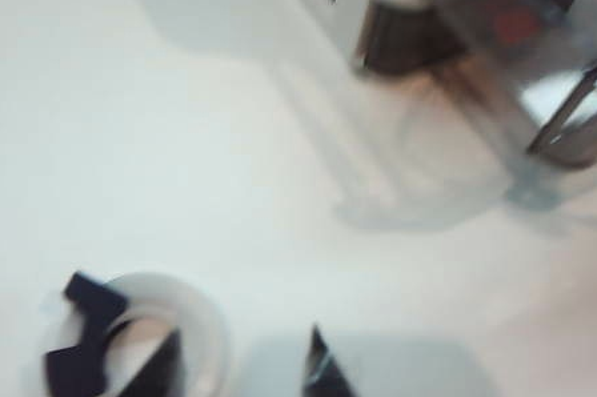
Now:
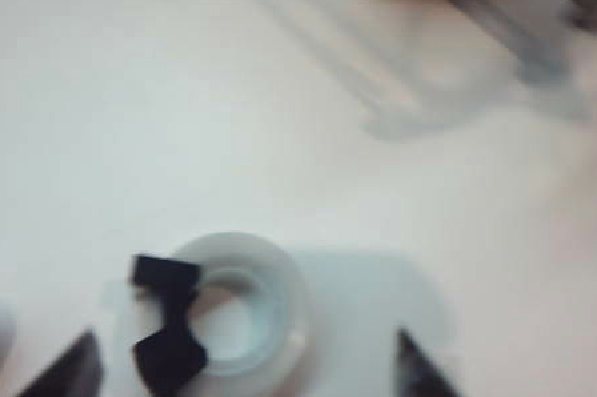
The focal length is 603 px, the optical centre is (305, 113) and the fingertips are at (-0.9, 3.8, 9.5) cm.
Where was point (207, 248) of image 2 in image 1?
[141, 284]
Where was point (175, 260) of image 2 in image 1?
[106, 286]
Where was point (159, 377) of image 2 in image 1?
[60, 389]
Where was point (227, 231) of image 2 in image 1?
[166, 273]
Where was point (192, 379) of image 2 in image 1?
out of view
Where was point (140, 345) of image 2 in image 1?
[51, 354]
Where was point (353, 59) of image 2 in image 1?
[342, 141]
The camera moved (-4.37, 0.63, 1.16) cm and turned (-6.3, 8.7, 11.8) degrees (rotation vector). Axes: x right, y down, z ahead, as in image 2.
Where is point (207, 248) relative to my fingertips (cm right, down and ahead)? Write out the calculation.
Match in image 1: (141, 284)
Lens distortion: small
With the camera's turn undone = (141, 284) rotated by (6.3, -8.7, -11.8) degrees = (78, 261)
Disparity in x = 78 - 207 = -129 px
Pixels from centre = 78 - 305 = -227 px
Depth = (focal length * move right - pixels from centre * move ahead) / disparity = (603 * (-4.37) - (-227) * 1.16) / (-129) = (-2635.11 - (-263.32)) / (-129) = -2371.79 / (-129) = 18.4 cm
Right of the camera = (x - centre x) * depth / focal length = (207 - 305) * 18.4 / 603 = -3.0 cm
Down from the camera = (y - centre y) * depth / focal length = (248 - 113) * 18.4 / 603 = 4.1 cm
Offset = (right, down, depth) - fingertips = (-3.0, 4.1, 18.4) - (-0.9, 3.8, 9.5) = (-2.1, 0.3, 8.9) cm
Between the fingers? no
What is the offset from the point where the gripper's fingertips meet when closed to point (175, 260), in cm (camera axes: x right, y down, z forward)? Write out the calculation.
Match in image 1: (106, 286)
Lens distortion: small
With the camera's turn undone = (106, 286) rotated by (6.3, -8.7, -11.8) degrees = (42, 272)
Disparity in x = 42 - 175 = -133 px
Pixels from centre = 42 - 305 = -263 px
Depth = (focal length * move right - pixels from centre * move ahead) / disparity = (603 * (-4.37) - (-263) * 1.16) / (-133) = (-2635.11 - (-305.08)) / (-133) = -2330.03 / (-133) = 17.5 cm
Right of the camera = (x - centre x) * depth / focal length = (175 - 305) * 17.5 / 603 = -3.8 cm
Down from the camera = (y - centre y) * depth / focal length = (260 - 113) * 17.5 / 603 = 4.3 cm
Offset = (right, down, depth) - fingertips = (-3.8, 4.3, 17.5) - (-0.9, 3.8, 9.5) = (-2.9, 0.5, 8.0) cm
Between the fingers? no
